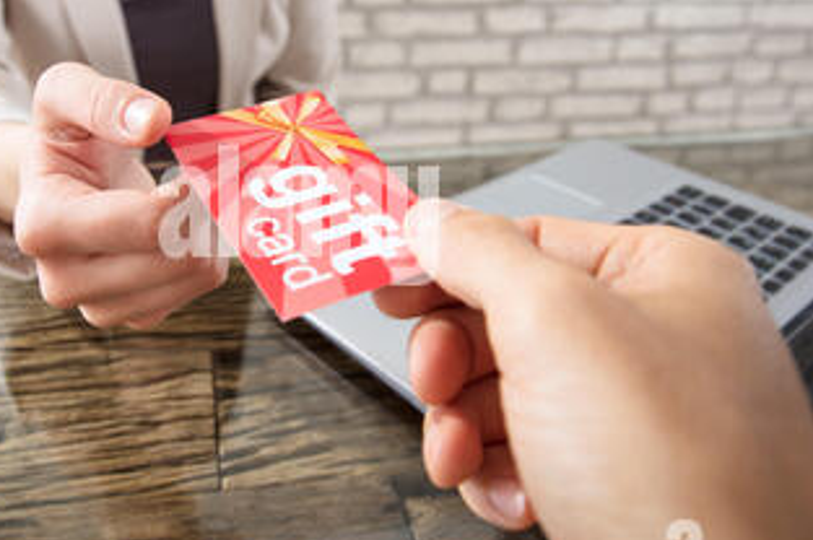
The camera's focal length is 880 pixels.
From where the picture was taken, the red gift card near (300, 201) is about 26.3 centimeters away.
